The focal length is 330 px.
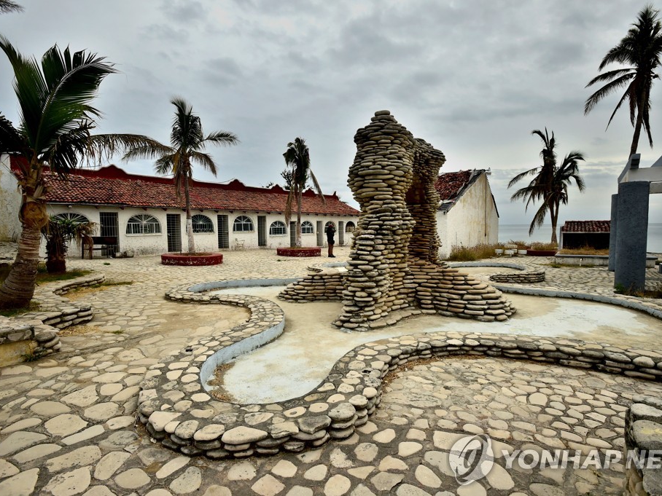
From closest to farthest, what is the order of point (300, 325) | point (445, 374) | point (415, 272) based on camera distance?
point (445, 374) < point (300, 325) < point (415, 272)

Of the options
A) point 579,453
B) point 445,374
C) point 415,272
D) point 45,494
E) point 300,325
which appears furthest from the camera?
point 415,272

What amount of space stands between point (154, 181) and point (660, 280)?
84.5 feet

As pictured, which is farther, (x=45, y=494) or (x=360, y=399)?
(x=360, y=399)

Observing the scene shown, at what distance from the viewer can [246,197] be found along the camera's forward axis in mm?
25529

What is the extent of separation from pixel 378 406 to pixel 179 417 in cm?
198

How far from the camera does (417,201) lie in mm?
8802

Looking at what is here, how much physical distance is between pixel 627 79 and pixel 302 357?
21.1 m

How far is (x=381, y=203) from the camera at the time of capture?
665cm

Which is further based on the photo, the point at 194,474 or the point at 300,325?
the point at 300,325

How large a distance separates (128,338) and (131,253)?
50.3ft

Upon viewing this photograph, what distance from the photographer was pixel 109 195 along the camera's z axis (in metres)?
18.4

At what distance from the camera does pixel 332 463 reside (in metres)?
2.72

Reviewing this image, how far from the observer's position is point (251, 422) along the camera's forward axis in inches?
116

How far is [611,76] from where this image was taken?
53.5ft

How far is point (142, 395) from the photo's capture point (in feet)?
11.4

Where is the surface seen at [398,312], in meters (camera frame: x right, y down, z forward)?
(1.45, 1.39, 7.04)

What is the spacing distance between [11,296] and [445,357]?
7.57 metres

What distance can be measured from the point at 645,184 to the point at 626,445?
9.85 m

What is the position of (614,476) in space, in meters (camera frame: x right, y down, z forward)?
(2.22, 1.79, 2.52)

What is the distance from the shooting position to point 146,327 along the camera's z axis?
608 centimetres

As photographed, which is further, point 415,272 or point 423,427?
point 415,272

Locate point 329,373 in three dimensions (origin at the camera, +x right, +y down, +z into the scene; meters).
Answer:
(-0.01, 1.57, 4.16)
